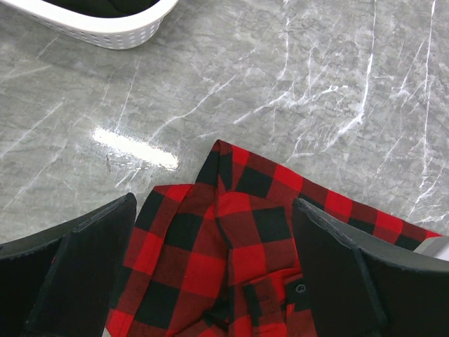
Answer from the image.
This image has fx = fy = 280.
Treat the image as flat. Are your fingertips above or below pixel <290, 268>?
above
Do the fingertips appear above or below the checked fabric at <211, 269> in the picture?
above
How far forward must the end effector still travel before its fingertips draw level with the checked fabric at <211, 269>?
2.3 cm
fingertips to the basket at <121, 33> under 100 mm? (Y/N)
N
